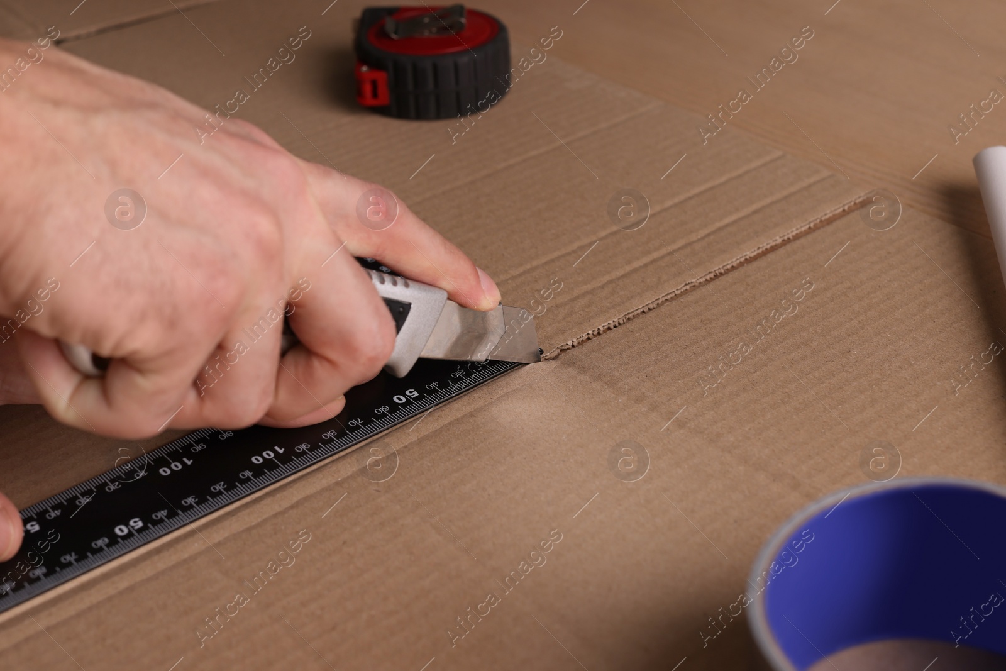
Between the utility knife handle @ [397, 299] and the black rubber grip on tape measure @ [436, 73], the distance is 19.1 centimetres.
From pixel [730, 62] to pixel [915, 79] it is 8.3 centimetres.
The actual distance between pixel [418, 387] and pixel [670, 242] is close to 11.7 centimetres.
